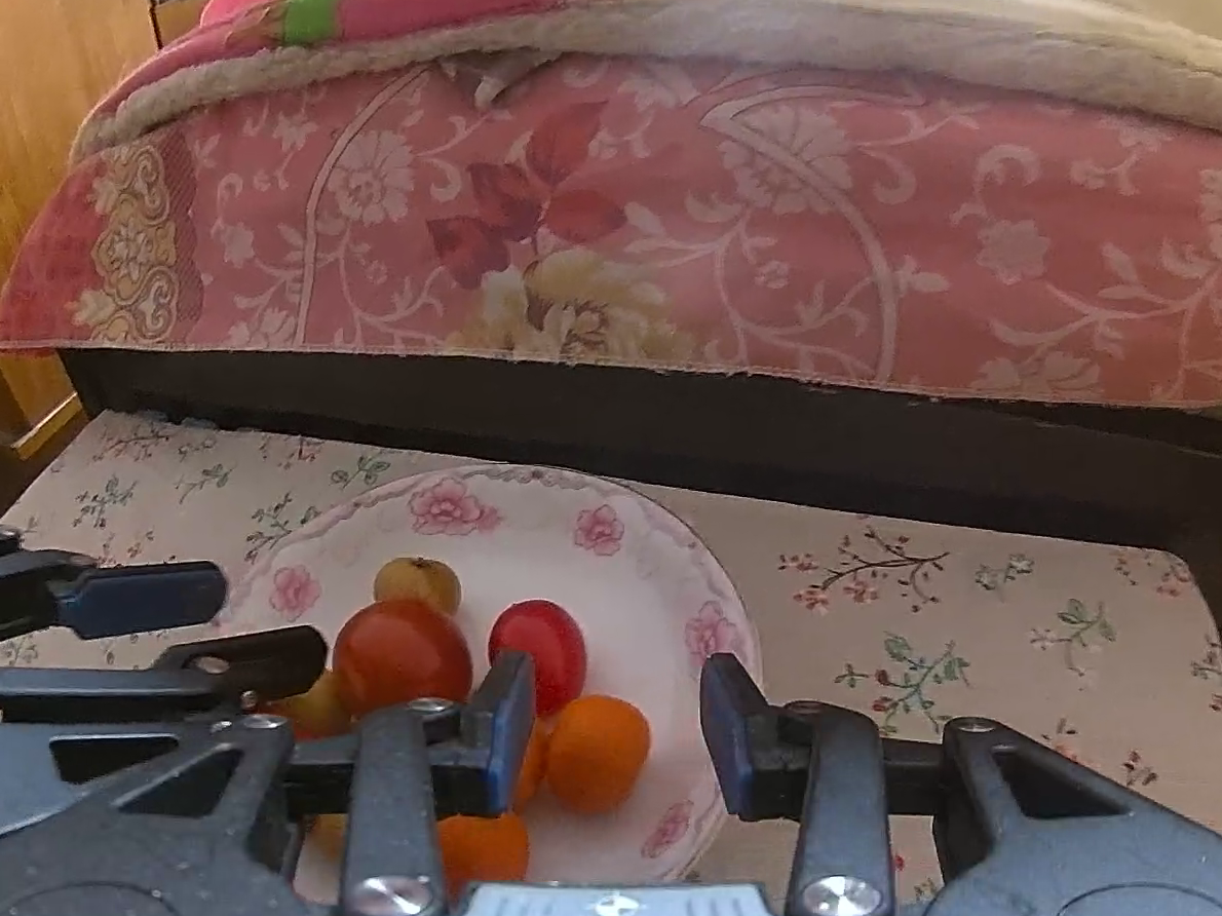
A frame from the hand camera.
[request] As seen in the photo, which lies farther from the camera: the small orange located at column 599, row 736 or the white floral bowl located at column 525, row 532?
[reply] The white floral bowl
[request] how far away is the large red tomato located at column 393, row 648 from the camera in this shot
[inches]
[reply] 8.2 inches
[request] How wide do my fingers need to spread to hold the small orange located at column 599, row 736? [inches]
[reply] 1.0 inches
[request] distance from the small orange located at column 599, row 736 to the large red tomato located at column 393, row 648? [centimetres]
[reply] 6.5 centimetres
